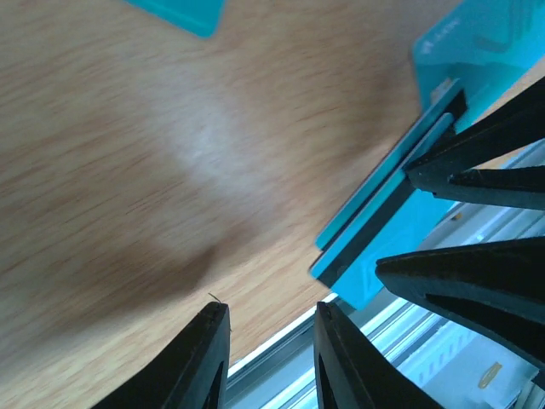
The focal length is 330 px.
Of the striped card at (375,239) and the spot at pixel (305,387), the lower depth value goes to the striped card at (375,239).
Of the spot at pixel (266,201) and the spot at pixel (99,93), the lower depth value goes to the spot at pixel (99,93).
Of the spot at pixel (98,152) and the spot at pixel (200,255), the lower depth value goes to the spot at pixel (98,152).
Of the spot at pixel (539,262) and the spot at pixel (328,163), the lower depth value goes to the spot at pixel (539,262).
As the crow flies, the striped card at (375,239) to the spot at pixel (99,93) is 11.9 centimetres.
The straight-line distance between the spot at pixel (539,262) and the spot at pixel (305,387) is 13.8 centimetres.
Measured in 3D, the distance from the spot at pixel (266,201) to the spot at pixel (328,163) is 2.5 centimetres.
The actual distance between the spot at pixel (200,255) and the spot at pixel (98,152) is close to 4.2 centimetres.
